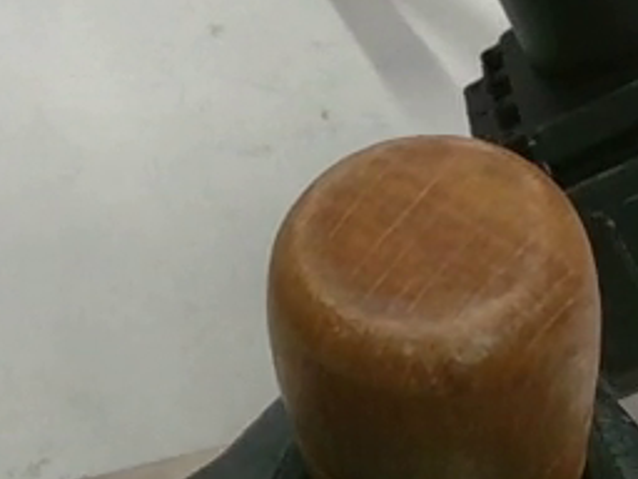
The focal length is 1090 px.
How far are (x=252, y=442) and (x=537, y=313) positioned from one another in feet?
0.158

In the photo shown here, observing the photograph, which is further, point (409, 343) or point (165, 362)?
point (165, 362)

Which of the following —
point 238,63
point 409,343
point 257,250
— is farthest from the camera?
point 238,63

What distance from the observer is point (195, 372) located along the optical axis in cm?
34.0

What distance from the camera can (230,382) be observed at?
33.8cm

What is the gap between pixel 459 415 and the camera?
78 millimetres

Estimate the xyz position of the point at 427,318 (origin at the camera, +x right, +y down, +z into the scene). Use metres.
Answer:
(0.008, 0.006, 0.078)

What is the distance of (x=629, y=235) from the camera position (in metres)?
0.273

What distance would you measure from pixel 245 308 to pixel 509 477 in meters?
0.276

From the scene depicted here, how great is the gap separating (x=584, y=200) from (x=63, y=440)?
16.6cm

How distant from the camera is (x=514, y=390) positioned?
78 millimetres

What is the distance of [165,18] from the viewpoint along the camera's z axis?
0.473m

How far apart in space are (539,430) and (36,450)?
263 millimetres

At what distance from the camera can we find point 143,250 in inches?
14.85

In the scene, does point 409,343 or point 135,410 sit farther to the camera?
point 135,410

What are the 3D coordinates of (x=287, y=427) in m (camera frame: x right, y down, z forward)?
(-0.003, 0.021, 0.121)

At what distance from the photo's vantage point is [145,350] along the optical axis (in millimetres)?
347

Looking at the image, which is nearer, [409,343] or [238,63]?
[409,343]

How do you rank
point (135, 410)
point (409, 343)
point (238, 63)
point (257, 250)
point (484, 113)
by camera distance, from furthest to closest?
point (238, 63) → point (257, 250) → point (135, 410) → point (484, 113) → point (409, 343)

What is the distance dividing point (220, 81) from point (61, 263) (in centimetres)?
10.9

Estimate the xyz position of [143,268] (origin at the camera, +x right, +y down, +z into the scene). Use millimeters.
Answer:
(-57, 10, 372)

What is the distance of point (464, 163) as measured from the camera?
8.8 cm

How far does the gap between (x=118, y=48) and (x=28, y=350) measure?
0.157 metres
